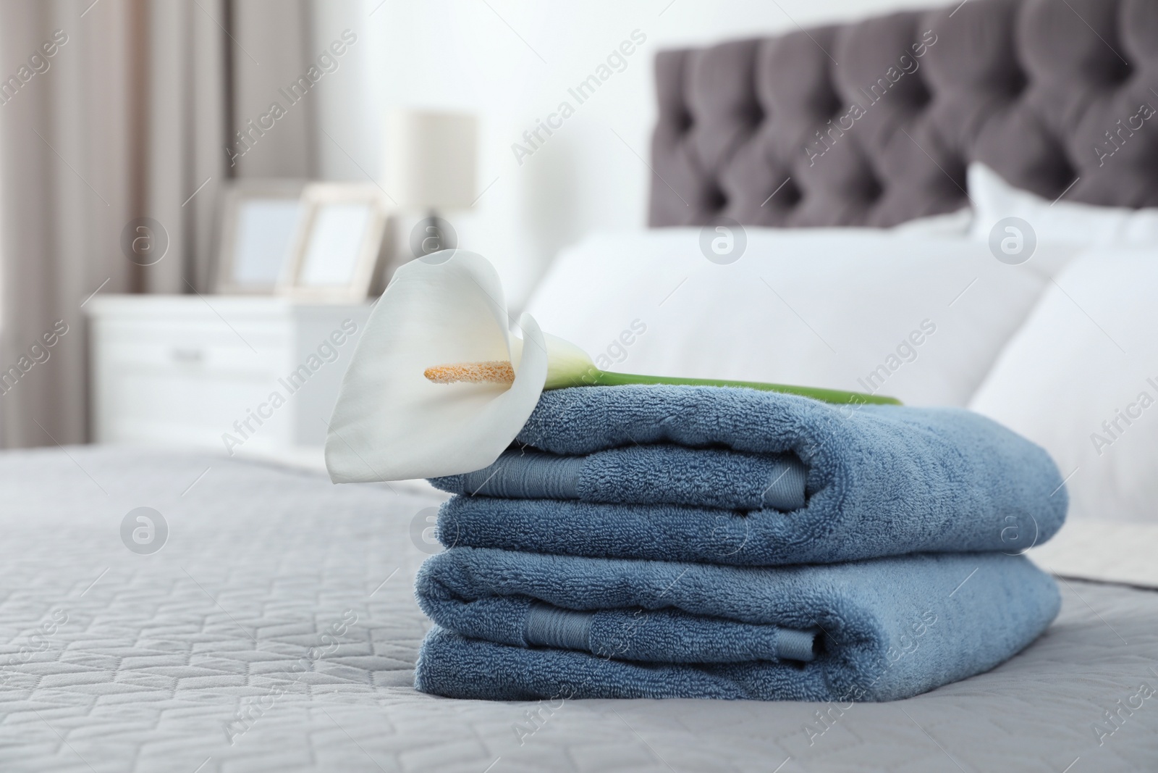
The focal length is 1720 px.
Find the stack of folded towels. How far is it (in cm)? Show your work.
Pixel: (735, 553)
Edges: (420, 571), (1059, 525)
Span in the image = √((1059 - 420)² + (571 - 525)²) = 641 px
True span ≈ 38.1 cm
Depth = focal length · true span / span in the image = 1720 · 38.1 / 641 = 102.2 cm
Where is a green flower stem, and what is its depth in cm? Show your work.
Pixel: (750, 385)
Edges: (585, 376), (900, 401)
Span in the image = √((900 - 585)² + (401 - 376)²) = 316 px
True span ≈ 21.2 cm
Depth = focal length · true span / span in the image = 1720 · 21.2 / 316 = 115.4 cm
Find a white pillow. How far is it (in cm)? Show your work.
Pixel: (790, 308)
Edges: (533, 298), (1023, 319)
Span in the image = √((1023 - 533)² + (319 - 298)²) = 490 px
True span ≈ 53.5 cm
Depth = focal length · true span / span in the image = 1720 · 53.5 / 490 = 187.8 cm
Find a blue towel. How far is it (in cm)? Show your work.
Pixel: (721, 627)
Edges: (424, 641), (1049, 622)
Span in the image = √((1049 - 424)² + (641 - 622)²) = 625 px
True span ≈ 37.1 cm
Depth = focal length · true span / span in the image = 1720 · 37.1 / 625 = 102.1 cm
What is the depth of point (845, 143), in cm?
239.7
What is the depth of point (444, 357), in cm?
105.9
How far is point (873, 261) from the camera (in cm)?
189.2
